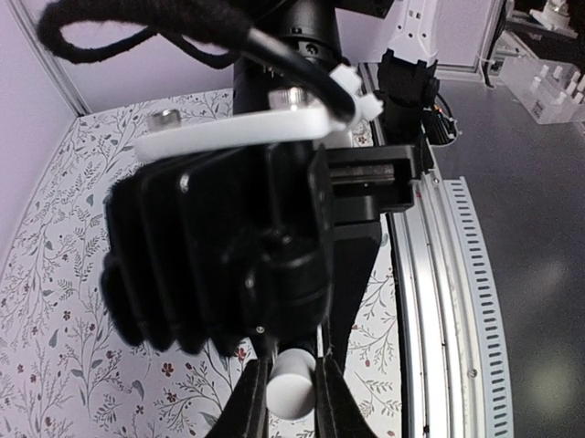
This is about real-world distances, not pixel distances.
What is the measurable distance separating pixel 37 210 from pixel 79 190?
0.123m

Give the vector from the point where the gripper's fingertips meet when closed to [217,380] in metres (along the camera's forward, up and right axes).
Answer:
(0.227, -0.141, -0.085)

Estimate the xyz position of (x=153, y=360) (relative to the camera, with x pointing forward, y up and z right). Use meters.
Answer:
(0.337, -0.184, -0.171)

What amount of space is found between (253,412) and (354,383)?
29.2 cm

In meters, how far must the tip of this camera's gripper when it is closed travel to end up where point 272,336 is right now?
0.068

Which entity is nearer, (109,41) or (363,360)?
(363,360)

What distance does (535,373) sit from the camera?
0.268 meters

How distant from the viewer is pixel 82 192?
1.666 ft

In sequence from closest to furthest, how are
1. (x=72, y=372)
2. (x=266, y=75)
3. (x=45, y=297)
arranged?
(x=266, y=75) → (x=72, y=372) → (x=45, y=297)

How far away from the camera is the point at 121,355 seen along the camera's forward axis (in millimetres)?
342

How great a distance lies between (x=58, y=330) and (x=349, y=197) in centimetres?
49.1

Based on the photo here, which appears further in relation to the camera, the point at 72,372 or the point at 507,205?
the point at 507,205

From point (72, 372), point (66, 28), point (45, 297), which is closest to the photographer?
point (72, 372)

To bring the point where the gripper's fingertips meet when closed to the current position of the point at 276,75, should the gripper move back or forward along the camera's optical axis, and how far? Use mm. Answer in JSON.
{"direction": "forward", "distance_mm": 28}

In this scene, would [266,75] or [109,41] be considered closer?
[266,75]

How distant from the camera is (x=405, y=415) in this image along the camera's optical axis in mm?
280

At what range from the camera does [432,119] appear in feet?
1.624

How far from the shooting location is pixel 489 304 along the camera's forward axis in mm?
327

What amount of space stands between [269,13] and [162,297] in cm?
12.4

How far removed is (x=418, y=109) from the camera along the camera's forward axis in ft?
1.382

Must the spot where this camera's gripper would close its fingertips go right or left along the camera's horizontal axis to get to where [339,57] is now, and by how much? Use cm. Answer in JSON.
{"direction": "right", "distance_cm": 2.4}

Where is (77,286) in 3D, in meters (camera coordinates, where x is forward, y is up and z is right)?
(0.402, -0.112, -0.332)

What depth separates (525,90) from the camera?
1.633 feet

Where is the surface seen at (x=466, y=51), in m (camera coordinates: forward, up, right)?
(0.553, 0.364, 0.394)

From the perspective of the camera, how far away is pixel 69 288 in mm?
401

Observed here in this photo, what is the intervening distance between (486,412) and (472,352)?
7.8 centimetres

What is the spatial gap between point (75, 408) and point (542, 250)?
27.56 inches
